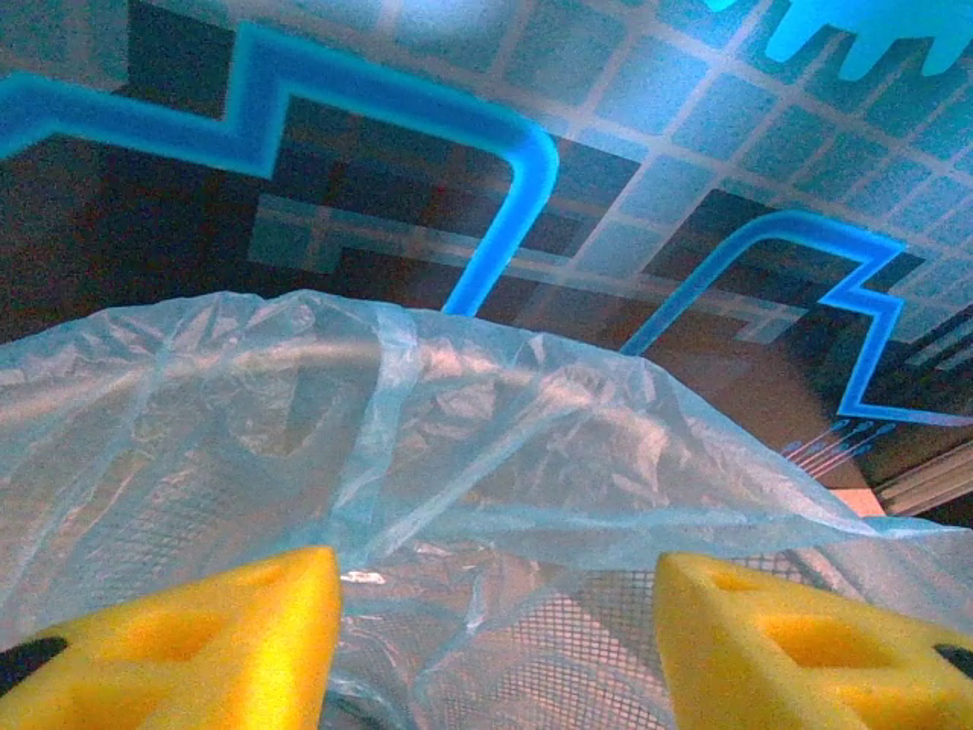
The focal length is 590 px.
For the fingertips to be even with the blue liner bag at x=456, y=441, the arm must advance 1.5 inches.
